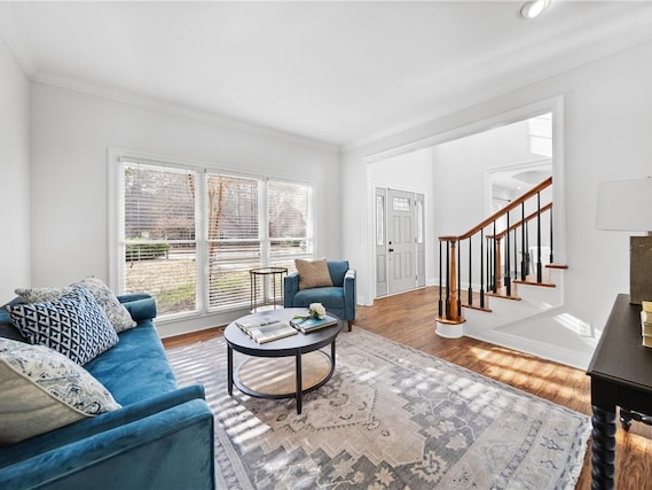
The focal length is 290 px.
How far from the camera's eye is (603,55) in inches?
86.2

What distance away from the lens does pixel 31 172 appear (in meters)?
2.70

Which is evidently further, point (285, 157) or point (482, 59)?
point (285, 157)

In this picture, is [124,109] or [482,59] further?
[124,109]

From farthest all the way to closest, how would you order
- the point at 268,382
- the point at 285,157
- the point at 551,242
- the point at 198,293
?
1. the point at 285,157
2. the point at 198,293
3. the point at 551,242
4. the point at 268,382

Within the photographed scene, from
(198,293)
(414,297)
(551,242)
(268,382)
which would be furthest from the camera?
(414,297)

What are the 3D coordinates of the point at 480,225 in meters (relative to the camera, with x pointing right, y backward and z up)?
(1.75, -3.12, 0.22)

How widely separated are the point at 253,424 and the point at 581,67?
147 inches

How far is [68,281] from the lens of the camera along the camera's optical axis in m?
2.89

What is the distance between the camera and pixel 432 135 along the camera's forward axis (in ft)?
11.5

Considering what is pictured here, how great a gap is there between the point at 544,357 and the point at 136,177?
14.8 ft

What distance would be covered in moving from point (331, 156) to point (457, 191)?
9.16ft

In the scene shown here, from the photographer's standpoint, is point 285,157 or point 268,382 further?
point 285,157

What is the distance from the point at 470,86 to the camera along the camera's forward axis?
286cm

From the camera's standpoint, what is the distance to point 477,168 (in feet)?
17.8

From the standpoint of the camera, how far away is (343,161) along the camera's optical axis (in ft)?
16.2

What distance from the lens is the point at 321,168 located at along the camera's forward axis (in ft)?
15.5

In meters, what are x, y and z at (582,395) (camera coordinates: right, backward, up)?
(1.84, -1.94, -1.07)

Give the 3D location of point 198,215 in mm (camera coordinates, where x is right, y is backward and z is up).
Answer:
(-1540, -3588, 367)

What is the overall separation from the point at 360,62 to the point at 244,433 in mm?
2951

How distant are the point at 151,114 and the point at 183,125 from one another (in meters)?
0.32

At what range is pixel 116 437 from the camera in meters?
0.82

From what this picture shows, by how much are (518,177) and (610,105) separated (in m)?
4.27
